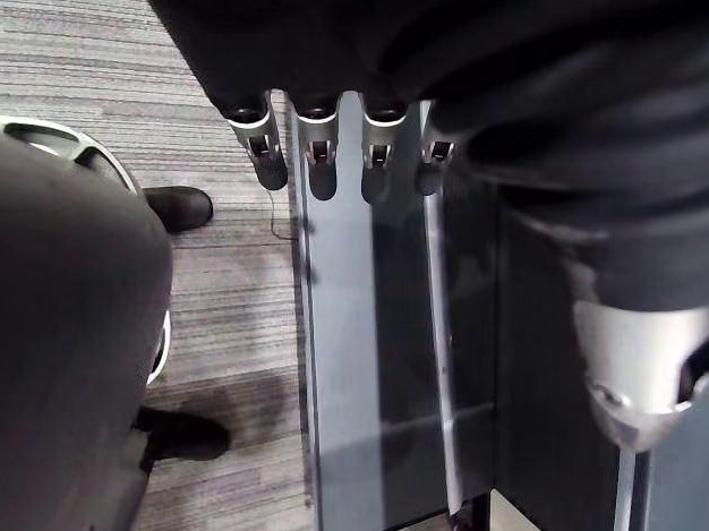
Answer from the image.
The front-to-back separation from the spot at pixel (95, 231) back to the spot at pixel (292, 453) is 489 mm.
The estimated depth of the spot at pixel (417, 336) from the camera is 520 mm.
The spot at pixel (574, 104) has a depth from the camera of 56 mm.
The picture puts the spot at pixel (692, 316) at a depth of 74 mm.
The spot at pixel (201, 36) is at a depth of 68 mm.
The camera depth at the spot at pixel (231, 54) is 73 mm.
In the real scene, the spot at pixel (417, 336) and the spot at pixel (574, 104) are separated by 486 mm, point to point.
The actual distance between the spot at pixel (201, 36) and the spot at pixel (292, 453) is close to 654 mm.
